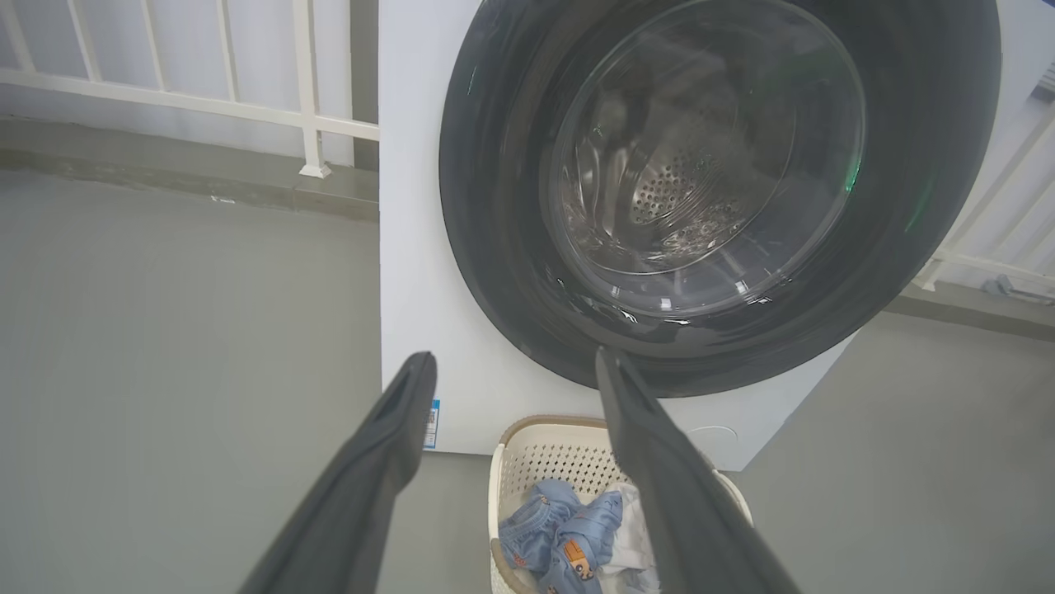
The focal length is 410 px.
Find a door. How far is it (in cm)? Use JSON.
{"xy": [494, 247], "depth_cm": 38.8}
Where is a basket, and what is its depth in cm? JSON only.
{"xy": [527, 461], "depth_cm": 56.3}
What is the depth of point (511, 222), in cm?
38.6
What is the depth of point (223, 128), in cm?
112.5
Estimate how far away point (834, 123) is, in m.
0.386
